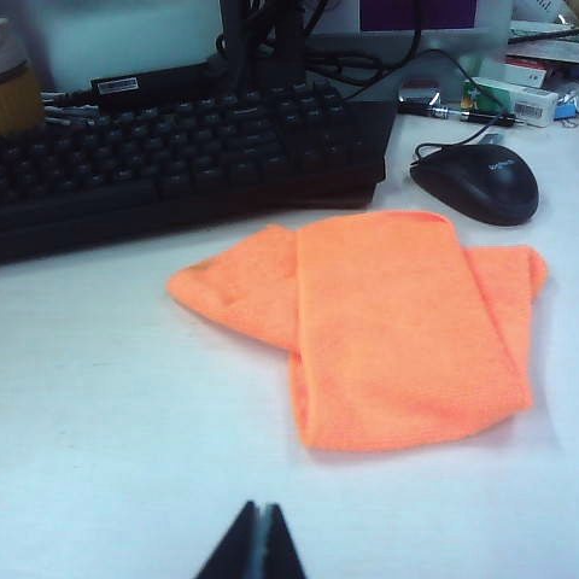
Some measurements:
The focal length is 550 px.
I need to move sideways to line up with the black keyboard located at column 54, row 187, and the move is 7.1 inches left.
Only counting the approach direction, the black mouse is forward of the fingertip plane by 12.2 inches.
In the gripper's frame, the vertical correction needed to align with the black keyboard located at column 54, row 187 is 1.8 inches down.
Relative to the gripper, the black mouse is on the right.
